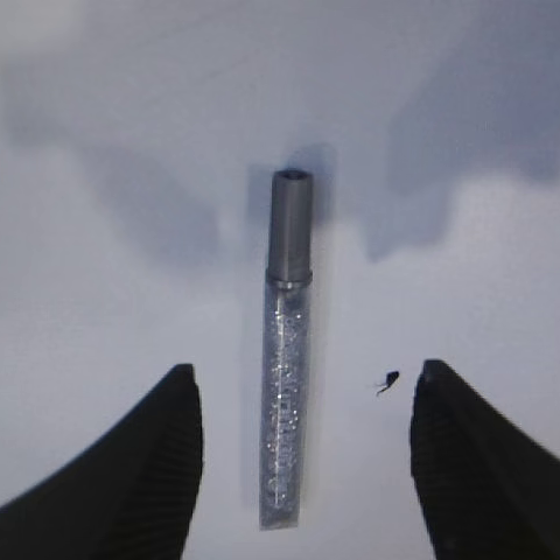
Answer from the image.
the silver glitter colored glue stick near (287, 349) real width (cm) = 1.4
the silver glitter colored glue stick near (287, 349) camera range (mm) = 175
